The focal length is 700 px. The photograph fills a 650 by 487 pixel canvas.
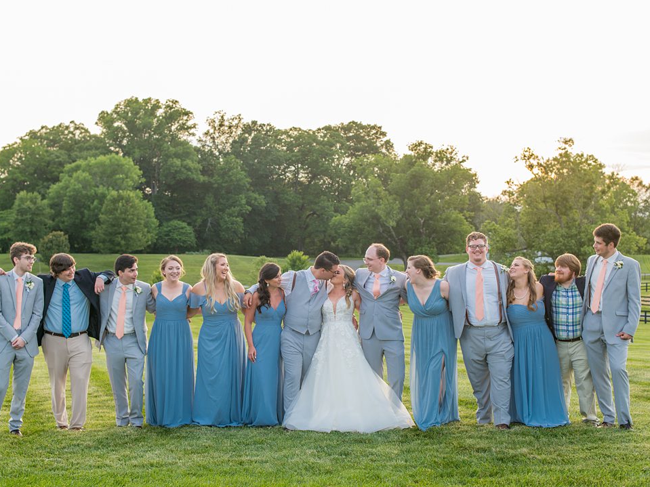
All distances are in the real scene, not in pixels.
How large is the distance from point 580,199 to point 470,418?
35.6 metres

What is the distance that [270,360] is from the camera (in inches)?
320

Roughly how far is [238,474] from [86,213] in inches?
2229

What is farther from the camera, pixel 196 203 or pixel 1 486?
pixel 196 203

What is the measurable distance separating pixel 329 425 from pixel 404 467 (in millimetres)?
1578

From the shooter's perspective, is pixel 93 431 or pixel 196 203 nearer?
pixel 93 431

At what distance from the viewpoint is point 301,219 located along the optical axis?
7235cm

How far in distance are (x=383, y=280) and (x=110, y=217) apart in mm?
50913

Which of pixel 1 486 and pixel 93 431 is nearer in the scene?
pixel 1 486

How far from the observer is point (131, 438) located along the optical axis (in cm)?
739

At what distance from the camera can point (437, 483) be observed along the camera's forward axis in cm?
576

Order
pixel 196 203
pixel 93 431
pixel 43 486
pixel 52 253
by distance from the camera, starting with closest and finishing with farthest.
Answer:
pixel 43 486, pixel 93 431, pixel 52 253, pixel 196 203

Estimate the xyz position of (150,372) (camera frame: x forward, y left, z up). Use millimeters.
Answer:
(8109, 2015, -1490)

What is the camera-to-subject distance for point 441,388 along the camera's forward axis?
790 centimetres

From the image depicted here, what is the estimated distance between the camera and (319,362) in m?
8.07

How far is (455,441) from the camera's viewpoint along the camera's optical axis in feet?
23.2

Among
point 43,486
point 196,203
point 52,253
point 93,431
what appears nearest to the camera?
point 43,486

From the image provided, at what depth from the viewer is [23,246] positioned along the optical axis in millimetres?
7788

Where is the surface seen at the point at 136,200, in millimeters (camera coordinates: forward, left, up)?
(57006, 15329, 3530)

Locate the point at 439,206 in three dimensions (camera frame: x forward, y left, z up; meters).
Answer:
(59.09, -9.61, 3.13)

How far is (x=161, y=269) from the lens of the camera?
8.42 m

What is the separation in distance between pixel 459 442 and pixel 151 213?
5535 cm

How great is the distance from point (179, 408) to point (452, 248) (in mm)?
57102
